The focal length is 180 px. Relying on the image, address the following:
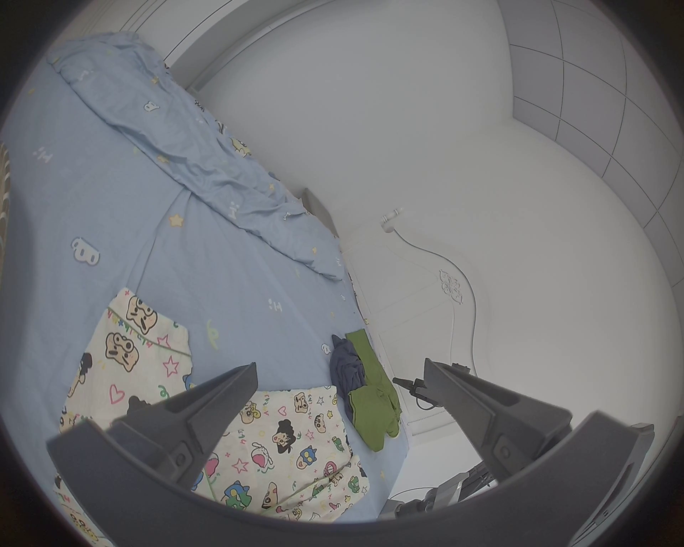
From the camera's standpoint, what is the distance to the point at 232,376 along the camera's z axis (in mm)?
68

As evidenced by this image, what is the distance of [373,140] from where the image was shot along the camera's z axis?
1.322 m

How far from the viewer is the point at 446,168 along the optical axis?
4.259ft

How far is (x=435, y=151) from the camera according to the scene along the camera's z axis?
143.0cm

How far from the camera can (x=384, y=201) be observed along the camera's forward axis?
147.8 centimetres

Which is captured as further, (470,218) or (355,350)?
(470,218)

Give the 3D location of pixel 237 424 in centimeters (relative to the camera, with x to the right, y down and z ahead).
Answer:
(-16.2, 23.4, 21.2)

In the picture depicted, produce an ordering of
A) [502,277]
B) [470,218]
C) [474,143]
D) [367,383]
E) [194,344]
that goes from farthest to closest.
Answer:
1. [474,143]
2. [470,218]
3. [502,277]
4. [367,383]
5. [194,344]

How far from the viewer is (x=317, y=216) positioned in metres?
1.344

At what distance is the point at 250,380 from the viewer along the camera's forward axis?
0.081 meters

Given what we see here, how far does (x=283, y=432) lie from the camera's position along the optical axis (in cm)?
27.0

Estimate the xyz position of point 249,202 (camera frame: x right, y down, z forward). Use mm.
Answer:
(-280, -215, 504)

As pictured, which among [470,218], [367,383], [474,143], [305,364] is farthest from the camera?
[474,143]

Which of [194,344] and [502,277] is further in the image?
[502,277]

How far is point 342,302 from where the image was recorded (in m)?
0.921

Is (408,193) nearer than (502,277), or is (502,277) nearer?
(502,277)

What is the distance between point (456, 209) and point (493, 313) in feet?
2.433

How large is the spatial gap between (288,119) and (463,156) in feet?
4.771

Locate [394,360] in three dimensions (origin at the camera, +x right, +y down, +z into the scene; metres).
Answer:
(0.299, 0.493, 0.964)

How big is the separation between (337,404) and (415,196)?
144.3cm

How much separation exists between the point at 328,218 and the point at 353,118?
87.1cm

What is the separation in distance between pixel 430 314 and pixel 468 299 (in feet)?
0.759

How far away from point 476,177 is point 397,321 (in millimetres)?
1255
